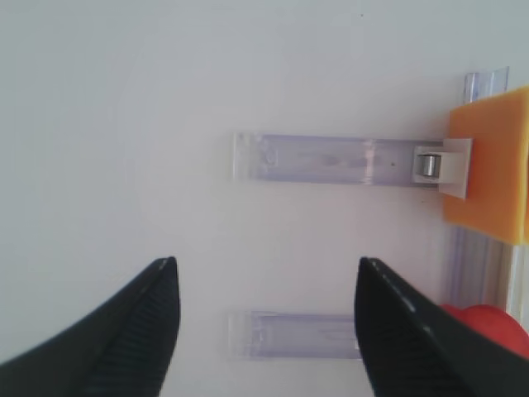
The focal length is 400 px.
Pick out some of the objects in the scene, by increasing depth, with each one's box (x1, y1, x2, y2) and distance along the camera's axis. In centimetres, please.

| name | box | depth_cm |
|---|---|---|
| orange box | [444, 87, 529, 245] | 23.7 |
| red round object | [441, 304, 529, 358] | 26.6 |
| clear plastic rail | [234, 132, 442, 187] | 30.4 |
| clear plastic rail | [229, 311, 360, 360] | 32.0 |

